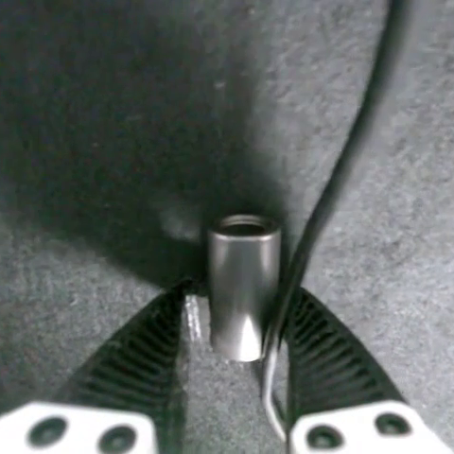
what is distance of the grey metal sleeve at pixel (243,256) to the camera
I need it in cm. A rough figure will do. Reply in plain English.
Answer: Its depth is about 10cm.
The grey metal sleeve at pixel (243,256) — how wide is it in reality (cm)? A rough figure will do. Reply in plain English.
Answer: 2cm or so.
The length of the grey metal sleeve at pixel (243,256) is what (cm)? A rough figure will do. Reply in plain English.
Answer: It's 4cm long.
